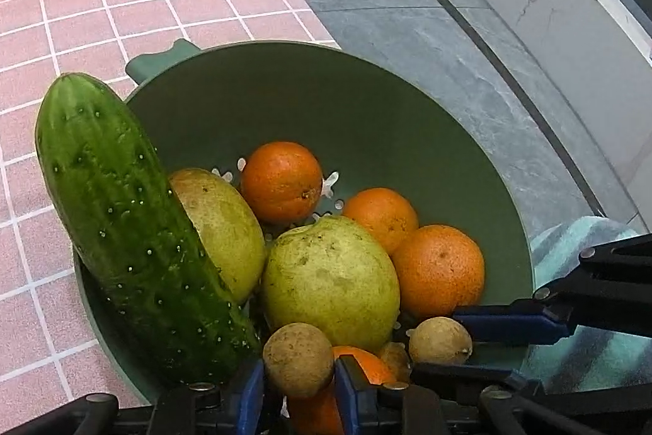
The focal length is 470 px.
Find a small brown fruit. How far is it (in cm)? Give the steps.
Pixel: (296, 353)
Endpoints: (273, 334), (325, 386)
Apparent size = √((325 − 273)² + (386 − 334)²) = 74 px
True size ≈ 2.4 cm
Distance = focal length × true size / apparent size = 470 × 2.4 / 74 = 15.2 cm
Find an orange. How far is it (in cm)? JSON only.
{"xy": [440, 265], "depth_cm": 20.8}
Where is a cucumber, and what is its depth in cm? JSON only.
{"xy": [125, 219], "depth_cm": 12.3}
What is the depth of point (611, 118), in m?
1.069
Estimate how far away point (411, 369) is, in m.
0.191
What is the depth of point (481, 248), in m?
0.227
